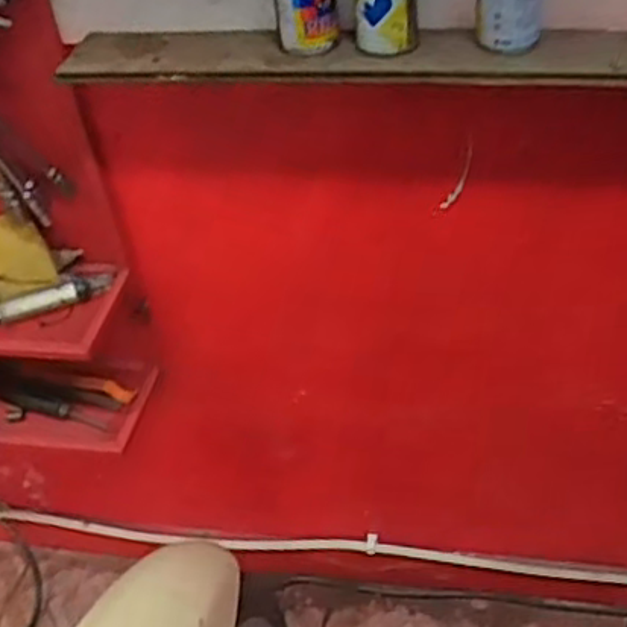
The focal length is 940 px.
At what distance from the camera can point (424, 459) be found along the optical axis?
1.492 meters

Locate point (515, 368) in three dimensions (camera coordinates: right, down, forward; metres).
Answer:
(0.289, 0.078, 1.339)

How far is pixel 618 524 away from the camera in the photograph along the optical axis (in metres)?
1.488

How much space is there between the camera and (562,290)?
1.219 m

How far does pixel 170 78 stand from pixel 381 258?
0.383 m

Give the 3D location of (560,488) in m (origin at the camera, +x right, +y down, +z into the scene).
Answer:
(0.388, 0.273, 1.470)

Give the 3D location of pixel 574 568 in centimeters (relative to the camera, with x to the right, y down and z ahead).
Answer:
(43.8, 42.8, 158.0)

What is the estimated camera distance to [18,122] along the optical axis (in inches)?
44.95

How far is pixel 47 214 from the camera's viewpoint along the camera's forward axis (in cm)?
125.8

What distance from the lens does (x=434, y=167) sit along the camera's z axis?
3.553 feet

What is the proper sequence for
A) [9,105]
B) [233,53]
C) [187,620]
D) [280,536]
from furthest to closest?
[280,536] > [9,105] > [233,53] > [187,620]

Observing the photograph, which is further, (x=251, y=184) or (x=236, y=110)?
(x=251, y=184)

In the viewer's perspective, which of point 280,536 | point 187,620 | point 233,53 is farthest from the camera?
point 280,536

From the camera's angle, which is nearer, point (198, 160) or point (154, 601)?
point (154, 601)

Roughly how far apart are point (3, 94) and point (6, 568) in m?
1.074

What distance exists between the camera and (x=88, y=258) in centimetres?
131.0

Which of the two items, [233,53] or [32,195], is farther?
[32,195]

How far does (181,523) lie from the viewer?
1.692 m

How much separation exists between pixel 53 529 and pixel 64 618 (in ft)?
0.552

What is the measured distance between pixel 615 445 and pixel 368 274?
0.470m

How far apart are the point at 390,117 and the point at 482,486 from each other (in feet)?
2.395

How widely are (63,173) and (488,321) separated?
1.973 ft

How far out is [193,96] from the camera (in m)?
1.029
